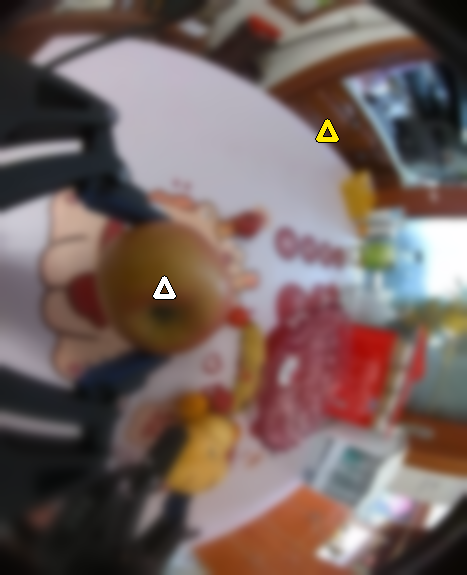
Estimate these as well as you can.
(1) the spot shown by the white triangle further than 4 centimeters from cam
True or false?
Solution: true
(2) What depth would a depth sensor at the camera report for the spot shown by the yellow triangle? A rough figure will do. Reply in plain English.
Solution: It's about 112 centimeters away.
